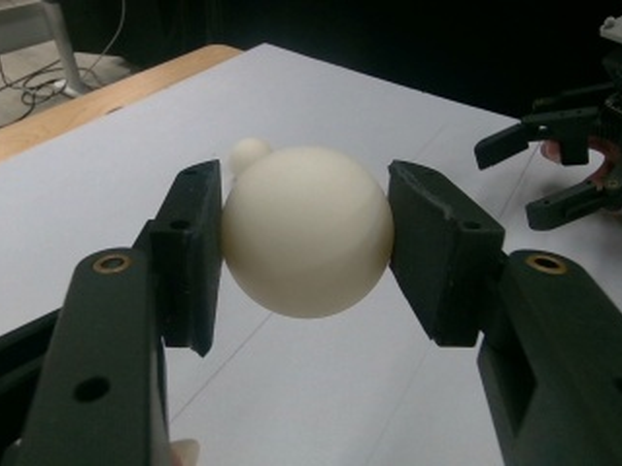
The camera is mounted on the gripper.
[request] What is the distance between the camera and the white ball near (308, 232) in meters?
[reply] 0.099
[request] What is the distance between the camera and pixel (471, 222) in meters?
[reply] 0.084
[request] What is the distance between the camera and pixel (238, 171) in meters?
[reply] 0.349
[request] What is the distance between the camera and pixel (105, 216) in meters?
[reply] 0.324
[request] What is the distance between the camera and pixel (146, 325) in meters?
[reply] 0.061
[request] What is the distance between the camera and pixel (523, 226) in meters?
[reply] 0.360
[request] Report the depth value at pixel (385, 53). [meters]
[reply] 1.233
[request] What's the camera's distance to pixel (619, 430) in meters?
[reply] 0.050
